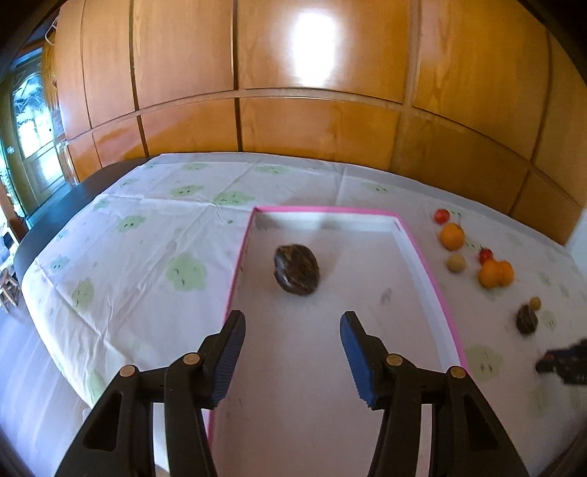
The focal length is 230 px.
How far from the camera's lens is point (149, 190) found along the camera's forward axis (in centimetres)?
38.1

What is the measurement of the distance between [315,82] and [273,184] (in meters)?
0.255

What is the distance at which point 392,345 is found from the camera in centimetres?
17.1

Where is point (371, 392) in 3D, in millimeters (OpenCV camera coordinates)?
(26, 44, 60)

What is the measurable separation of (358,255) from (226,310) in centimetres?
15.7

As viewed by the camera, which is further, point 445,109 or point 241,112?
point 241,112

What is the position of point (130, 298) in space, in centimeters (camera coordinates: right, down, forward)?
(-17.9, 4.7, 20.0)

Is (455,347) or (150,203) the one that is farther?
(150,203)

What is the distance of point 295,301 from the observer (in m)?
0.204

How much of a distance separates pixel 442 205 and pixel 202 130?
1.976ft

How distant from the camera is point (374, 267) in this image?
0.771ft

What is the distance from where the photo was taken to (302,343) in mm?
174

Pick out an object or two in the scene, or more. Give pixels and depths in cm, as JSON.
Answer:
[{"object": "pink-rimmed tray", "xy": [391, 275], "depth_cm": 22.7}, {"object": "cloud-print tablecloth", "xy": [147, 257], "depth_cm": 24.6}]

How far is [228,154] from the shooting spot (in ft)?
1.611

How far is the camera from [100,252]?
25.2 cm

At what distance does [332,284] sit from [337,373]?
8.9 cm

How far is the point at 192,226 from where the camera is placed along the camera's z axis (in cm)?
28.8

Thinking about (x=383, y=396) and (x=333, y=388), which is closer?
(x=383, y=396)
